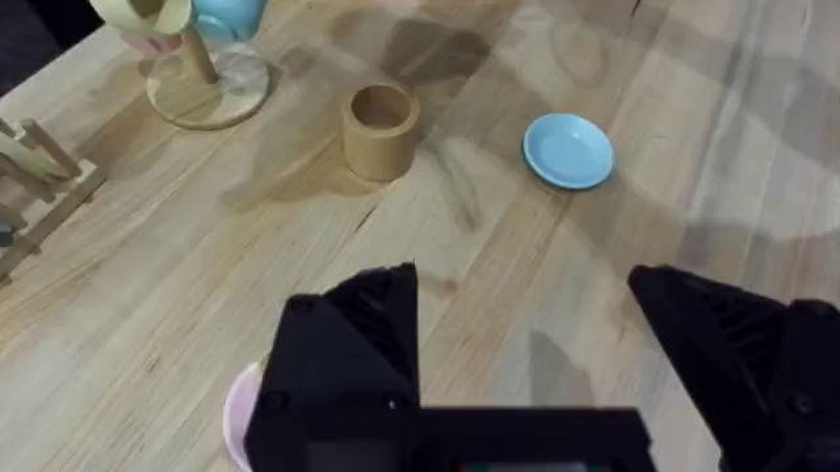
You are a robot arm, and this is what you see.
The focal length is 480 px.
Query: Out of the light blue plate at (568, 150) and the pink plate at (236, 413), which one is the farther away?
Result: Comparing the pink plate at (236, 413) and the light blue plate at (568, 150), the more distant object is the light blue plate.
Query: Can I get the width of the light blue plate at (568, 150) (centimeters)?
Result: The width across the light blue plate at (568, 150) works out to 8.1 cm.
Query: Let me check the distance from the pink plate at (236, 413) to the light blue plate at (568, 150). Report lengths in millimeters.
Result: The real-world distance between the pink plate at (236, 413) and the light blue plate at (568, 150) is approximately 333 mm.
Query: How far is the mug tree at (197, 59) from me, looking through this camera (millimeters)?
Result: The mug tree at (197, 59) lies at roughly 386 mm from the camera.
